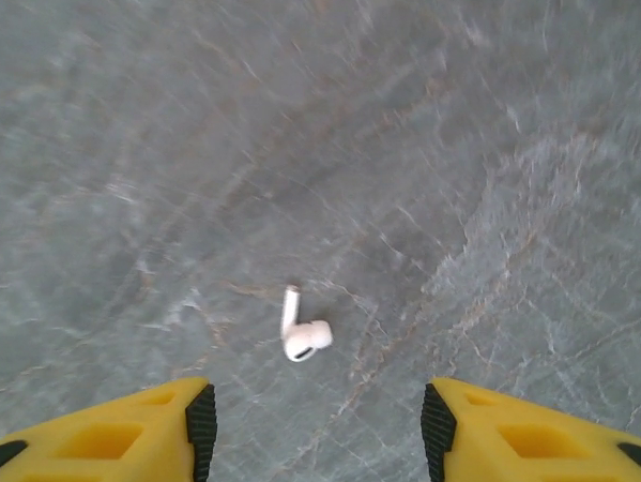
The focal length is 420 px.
The camera is separated from the grey table located at [485, 147] by 7 inches.
The z-distance from the camera to the spot at [204, 224] is 8 inches.
The estimated depth of the spot at [42, 419] from the camera is 9 inches.
The camera is separated from the spot at [233, 4] by 8 inches.
The distance from the camera to the spot at [187, 299] is 8 inches.
Along the camera's viewing axis, the spot at [296, 86] is 8 inches out.
